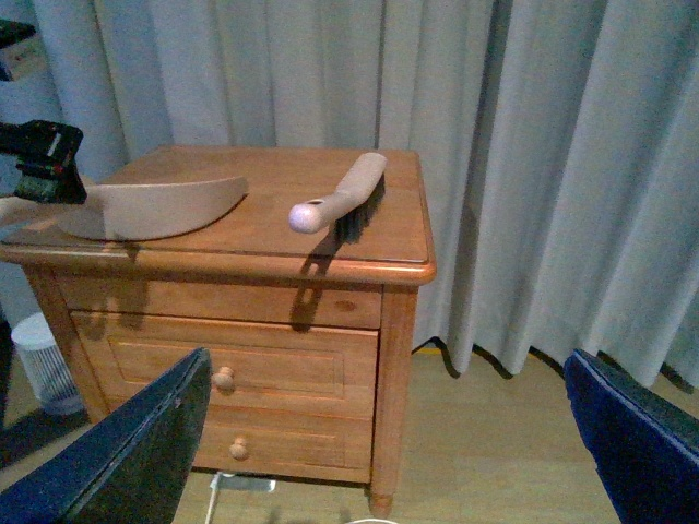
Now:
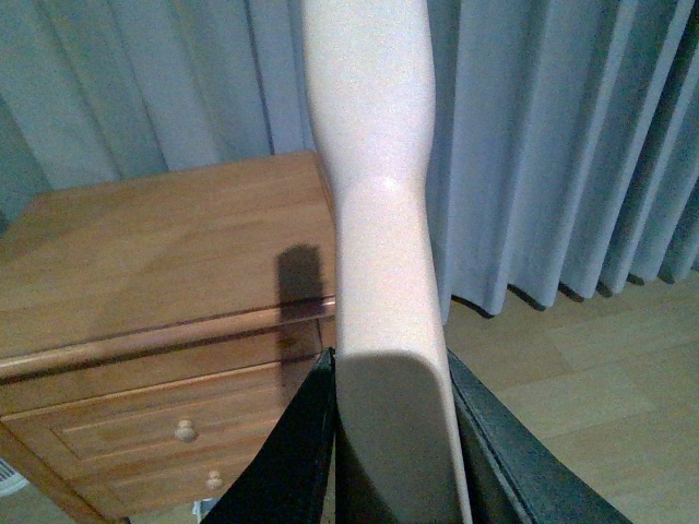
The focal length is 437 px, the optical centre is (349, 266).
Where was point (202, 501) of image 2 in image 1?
[222, 475]
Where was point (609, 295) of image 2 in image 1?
out of view
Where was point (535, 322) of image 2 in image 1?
hidden
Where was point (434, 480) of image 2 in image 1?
moved
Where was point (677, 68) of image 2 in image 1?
out of view
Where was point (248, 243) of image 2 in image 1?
hidden
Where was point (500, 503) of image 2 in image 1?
on the gripper
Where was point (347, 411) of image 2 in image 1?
moved
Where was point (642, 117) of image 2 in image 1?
out of view
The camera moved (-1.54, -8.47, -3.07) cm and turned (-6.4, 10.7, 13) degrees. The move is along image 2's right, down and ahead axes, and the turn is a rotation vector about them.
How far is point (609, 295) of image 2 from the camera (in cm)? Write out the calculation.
Same point in image 1: out of view, so can't triangulate
Depth by eye ≈ 117.8 cm
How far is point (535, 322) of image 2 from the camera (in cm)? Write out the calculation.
Same point in image 1: hidden, so can't triangulate
Depth by eye ≈ 111.9 cm
